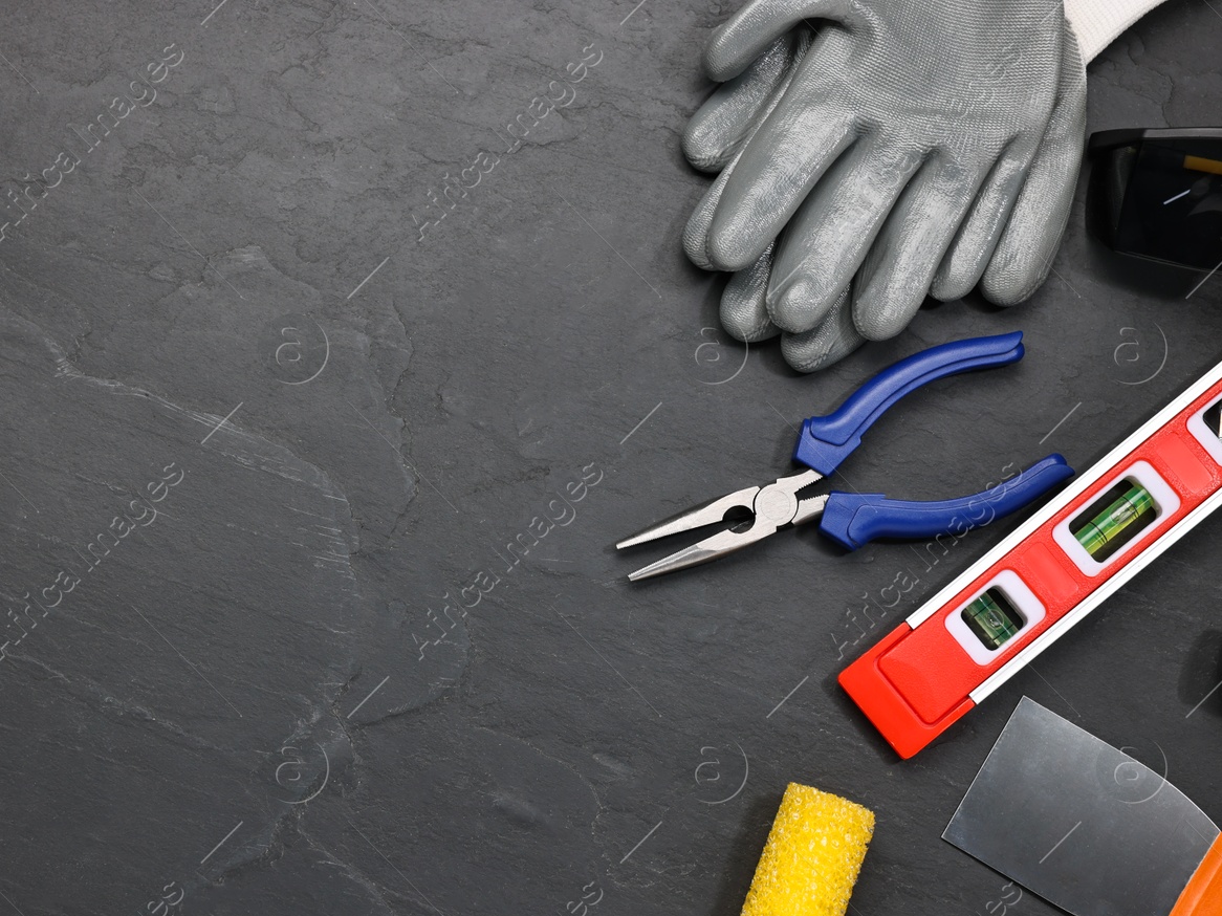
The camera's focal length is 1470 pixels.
The breadth of the needle nose pliers at (x=859, y=506) is about five centimetres.
The actual length of the needle nose pliers at (x=859, y=506) is close to sixteen centimetres.
